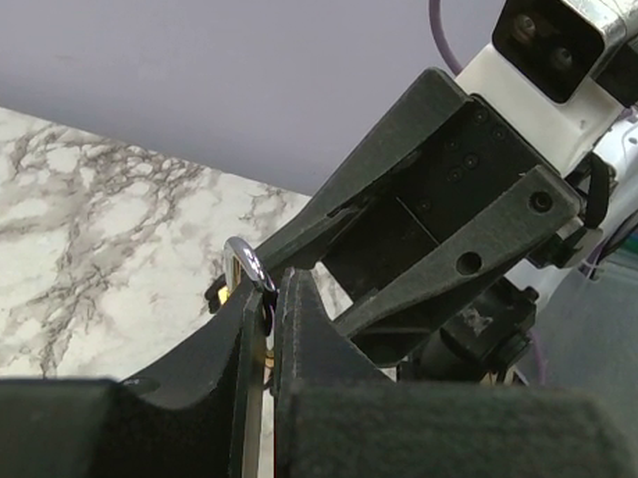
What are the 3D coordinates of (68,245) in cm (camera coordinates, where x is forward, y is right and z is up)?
(56.2, -26.3, -0.7)

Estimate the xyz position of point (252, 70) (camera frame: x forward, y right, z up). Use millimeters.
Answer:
(688, -86, 217)

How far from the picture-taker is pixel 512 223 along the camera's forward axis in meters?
0.193

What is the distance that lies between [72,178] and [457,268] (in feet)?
1.872

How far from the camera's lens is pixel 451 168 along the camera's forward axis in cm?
22.0

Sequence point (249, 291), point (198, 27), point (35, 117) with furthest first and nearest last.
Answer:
point (35, 117)
point (198, 27)
point (249, 291)

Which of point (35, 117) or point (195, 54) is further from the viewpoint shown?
point (35, 117)

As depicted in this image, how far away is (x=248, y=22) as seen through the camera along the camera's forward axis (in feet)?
2.130

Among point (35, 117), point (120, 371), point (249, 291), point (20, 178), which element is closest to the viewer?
point (249, 291)

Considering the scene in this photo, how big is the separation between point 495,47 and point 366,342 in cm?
12.6

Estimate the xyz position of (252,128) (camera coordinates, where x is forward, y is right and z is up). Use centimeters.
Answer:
(74.1, -9.2, 15.2)

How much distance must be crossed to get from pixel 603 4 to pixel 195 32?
0.575m

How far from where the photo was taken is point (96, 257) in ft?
1.842

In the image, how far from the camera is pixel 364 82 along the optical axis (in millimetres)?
683

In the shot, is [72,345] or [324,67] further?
[324,67]

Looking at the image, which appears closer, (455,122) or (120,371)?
(455,122)

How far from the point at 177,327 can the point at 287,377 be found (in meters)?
0.473

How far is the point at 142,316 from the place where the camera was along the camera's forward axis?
20.68 inches

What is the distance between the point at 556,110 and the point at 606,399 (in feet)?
1.718

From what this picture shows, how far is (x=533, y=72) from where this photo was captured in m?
0.207

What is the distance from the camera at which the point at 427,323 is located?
0.703ft

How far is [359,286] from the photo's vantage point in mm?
248

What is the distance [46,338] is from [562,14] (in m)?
0.468
